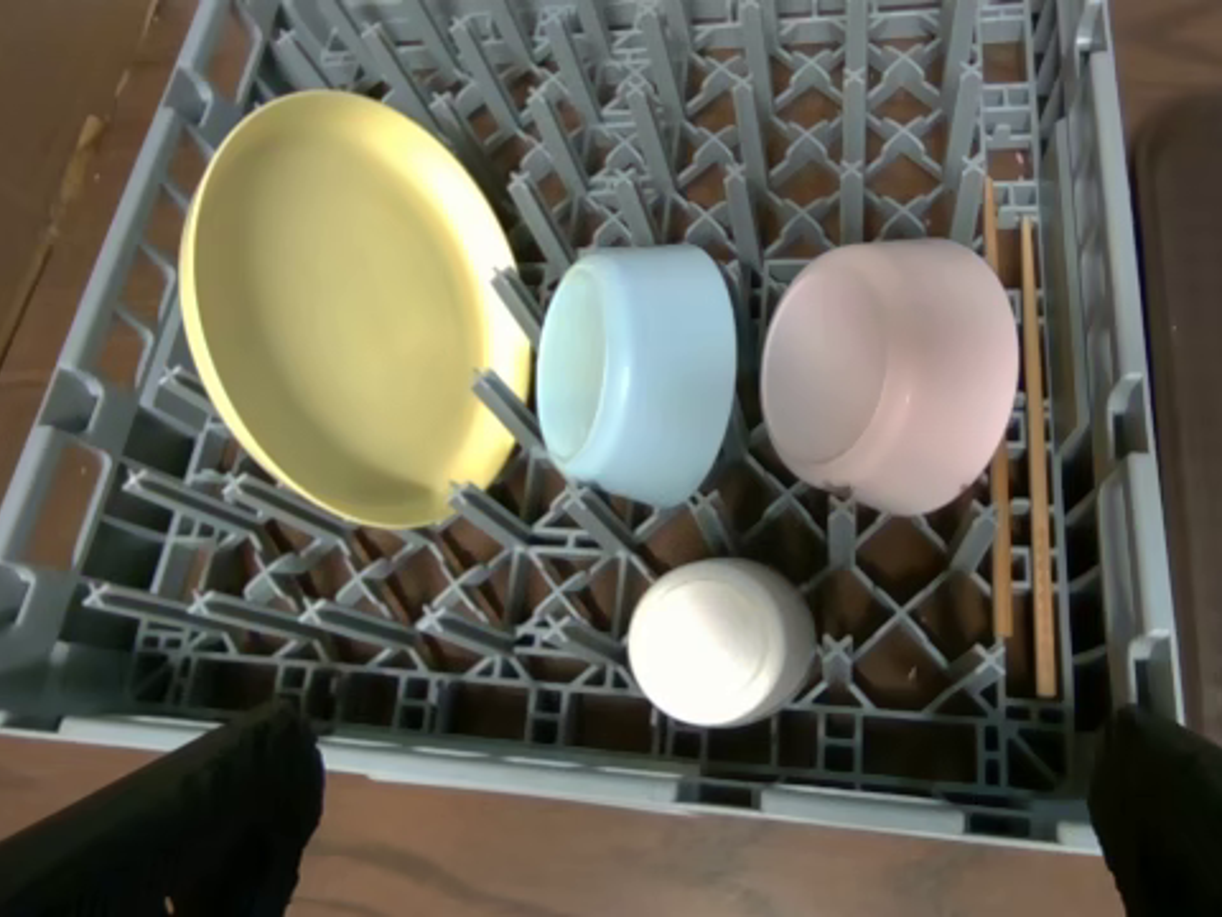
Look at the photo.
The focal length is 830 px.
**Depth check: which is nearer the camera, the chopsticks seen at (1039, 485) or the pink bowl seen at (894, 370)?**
the pink bowl

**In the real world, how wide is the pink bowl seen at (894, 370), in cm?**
about 10.6cm

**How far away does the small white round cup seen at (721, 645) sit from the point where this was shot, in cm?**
about 29.1cm

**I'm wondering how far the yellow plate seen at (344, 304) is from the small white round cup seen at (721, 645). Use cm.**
about 22.0cm

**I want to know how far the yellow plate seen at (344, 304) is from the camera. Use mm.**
about 358mm

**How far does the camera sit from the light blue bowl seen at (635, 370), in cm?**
about 31.6cm

